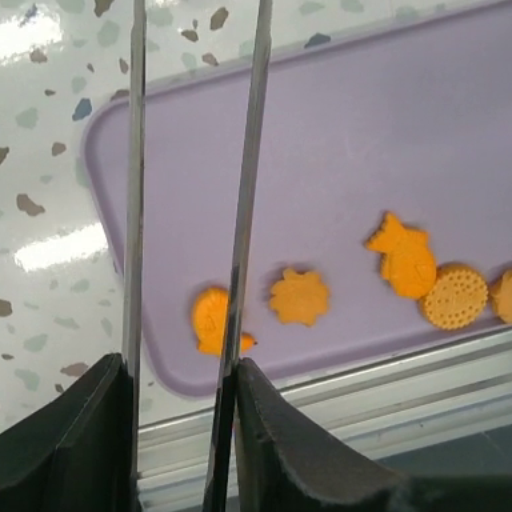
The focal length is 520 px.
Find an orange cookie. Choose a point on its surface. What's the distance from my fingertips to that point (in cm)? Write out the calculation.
Where the fingertips would meet: pixel (178, 364), depth ~ 14.8 cm
Orange cookie: pixel (455, 302), depth ~ 37.0 cm
Forward = object depth - fingertip depth = 37.0 - 14.8 = 22.2 cm
Right of the fingertips ~ 18.6 cm
Down from the fingertips ~ -0.8 cm
Total distance = sqrt(forward**2 + right**2 + down**2) = sqrt(22.2**2 + 18.6**2 + (-0.8)**2) = 29.0 cm
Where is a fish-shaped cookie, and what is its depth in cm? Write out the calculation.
Pixel: (407, 267)
Edges: (371, 237), (435, 278)
Size in pixels = sqrt((435 - 371)**2 + (278 - 237)**2) = 76 px
Physical size ~ 5.2 cm
Distance from the camera = focal length * physical size / size in pixels = 520 * 5.2 / 76 = 35.6 cm
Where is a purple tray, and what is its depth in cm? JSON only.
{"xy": [434, 120], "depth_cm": 33.2}
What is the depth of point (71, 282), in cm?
36.5
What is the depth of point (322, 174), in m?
0.342
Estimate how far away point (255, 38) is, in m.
0.311
